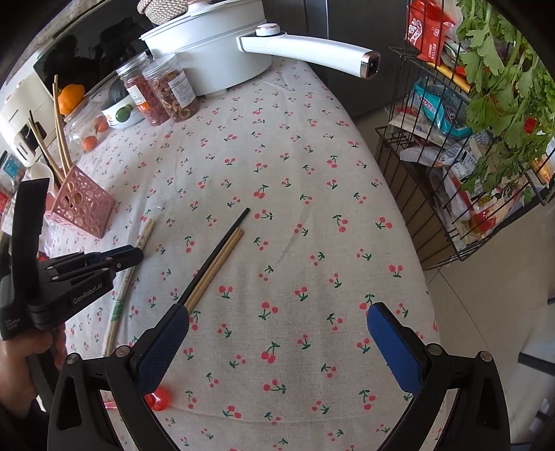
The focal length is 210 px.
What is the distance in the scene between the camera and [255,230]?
20.0cm

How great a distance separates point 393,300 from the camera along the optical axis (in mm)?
154

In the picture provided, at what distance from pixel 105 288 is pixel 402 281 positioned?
24.1 centimetres

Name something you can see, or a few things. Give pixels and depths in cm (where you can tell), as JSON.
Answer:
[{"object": "red spoon", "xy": [158, 399], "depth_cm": 13.9}, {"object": "long handle", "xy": [312, 52]}]

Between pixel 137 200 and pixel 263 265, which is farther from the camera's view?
pixel 137 200

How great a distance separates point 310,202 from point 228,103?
240 millimetres

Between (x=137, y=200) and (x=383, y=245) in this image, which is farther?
(x=137, y=200)

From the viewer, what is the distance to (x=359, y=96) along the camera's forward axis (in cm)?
54.0

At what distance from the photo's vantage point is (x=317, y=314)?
162 mm

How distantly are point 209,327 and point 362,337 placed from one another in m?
0.13

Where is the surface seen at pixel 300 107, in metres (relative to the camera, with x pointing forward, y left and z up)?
(0.264, -0.030, 0.198)

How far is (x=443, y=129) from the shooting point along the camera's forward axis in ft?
0.63

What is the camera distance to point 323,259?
0.587 ft

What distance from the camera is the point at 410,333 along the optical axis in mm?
74

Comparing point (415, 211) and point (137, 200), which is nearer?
point (137, 200)

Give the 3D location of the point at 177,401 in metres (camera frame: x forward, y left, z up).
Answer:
(0.143, 0.095, -0.147)

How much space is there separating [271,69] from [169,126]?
0.746 ft

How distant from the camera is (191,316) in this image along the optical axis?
0.577ft
